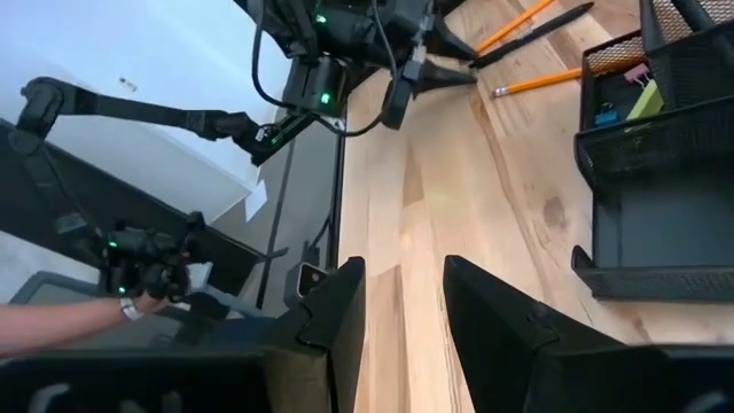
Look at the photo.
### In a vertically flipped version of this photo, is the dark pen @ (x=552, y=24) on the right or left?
right

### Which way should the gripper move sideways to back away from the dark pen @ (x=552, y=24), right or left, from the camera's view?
left

